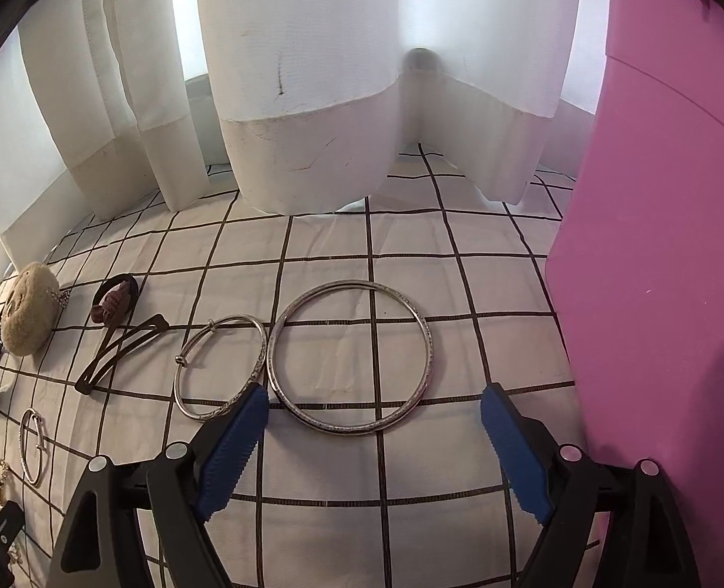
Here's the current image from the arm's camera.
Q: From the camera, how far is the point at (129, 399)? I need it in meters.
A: approx. 0.116 meters
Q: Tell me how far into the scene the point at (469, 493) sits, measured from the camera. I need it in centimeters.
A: approx. 9.2 centimeters
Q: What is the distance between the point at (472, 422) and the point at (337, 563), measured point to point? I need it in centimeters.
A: approx. 7.6 centimeters
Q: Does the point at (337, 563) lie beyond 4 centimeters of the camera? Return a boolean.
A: true
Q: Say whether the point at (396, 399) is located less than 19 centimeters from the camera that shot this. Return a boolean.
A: true
